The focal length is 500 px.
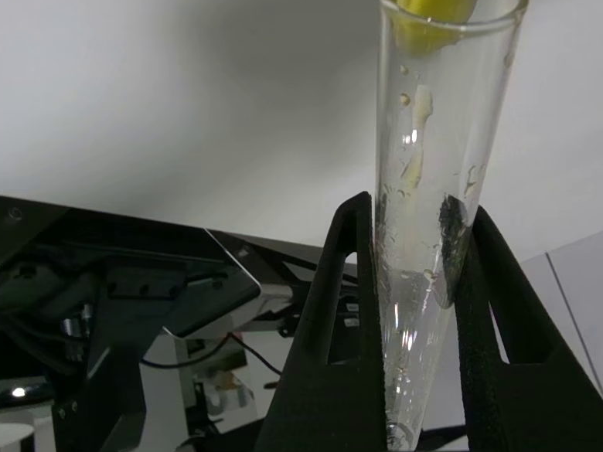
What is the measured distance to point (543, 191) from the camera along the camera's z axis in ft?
1.50

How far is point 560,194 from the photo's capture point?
481mm

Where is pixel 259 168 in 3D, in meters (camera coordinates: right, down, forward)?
(-0.024, -0.034, 0.301)

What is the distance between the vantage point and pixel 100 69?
0.20 metres

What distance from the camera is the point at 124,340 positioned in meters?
0.47

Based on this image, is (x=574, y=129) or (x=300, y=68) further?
(x=574, y=129)

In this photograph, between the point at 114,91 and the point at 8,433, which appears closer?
the point at 114,91

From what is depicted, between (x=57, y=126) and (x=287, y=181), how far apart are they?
0.441ft

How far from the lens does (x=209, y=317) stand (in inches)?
23.00

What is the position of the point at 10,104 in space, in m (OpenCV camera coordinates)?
(-0.113, -0.048, 0.212)

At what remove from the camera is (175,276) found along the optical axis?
1.544 ft

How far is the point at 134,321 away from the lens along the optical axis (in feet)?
1.53

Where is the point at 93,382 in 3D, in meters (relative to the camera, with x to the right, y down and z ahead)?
(-0.177, 0.135, 0.456)

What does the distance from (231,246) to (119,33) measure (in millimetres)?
339

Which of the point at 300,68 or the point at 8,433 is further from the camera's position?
the point at 8,433

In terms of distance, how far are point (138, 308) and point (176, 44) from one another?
12.40 inches

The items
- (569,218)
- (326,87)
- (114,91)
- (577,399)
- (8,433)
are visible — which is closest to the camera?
(577,399)

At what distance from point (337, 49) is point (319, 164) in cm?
10.2

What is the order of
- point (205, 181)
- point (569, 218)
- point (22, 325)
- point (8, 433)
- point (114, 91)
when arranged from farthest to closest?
point (8, 433) → point (569, 218) → point (22, 325) → point (205, 181) → point (114, 91)

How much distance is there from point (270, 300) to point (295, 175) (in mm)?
294

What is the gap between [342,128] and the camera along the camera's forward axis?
0.28m

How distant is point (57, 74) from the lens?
20.3cm
